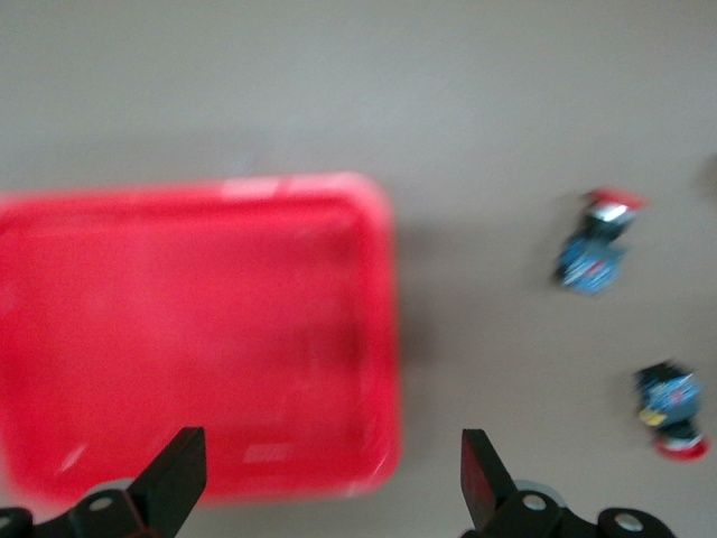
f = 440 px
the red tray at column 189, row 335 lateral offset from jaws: left by 140mm
